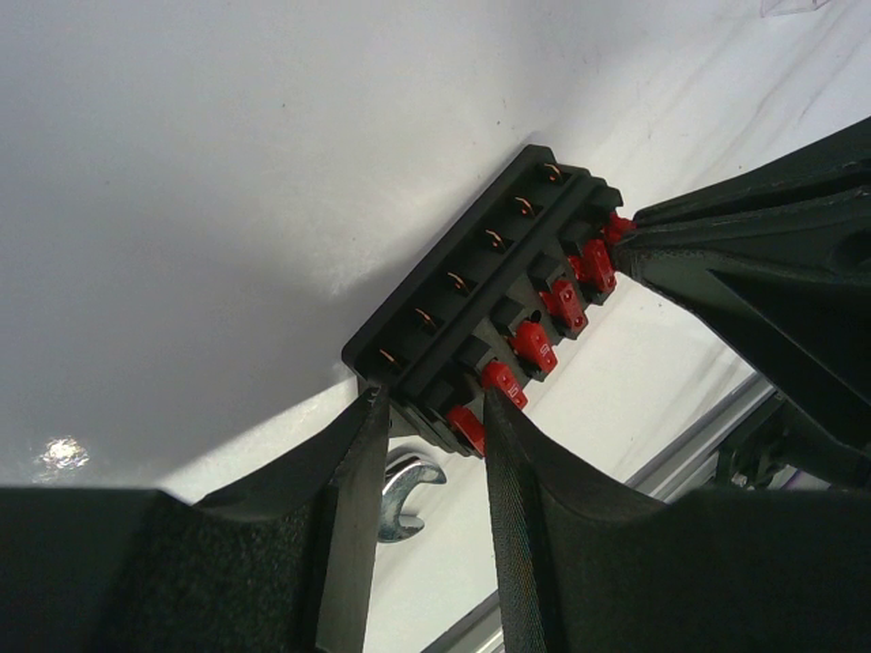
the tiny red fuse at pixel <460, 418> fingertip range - 17 millimetres.
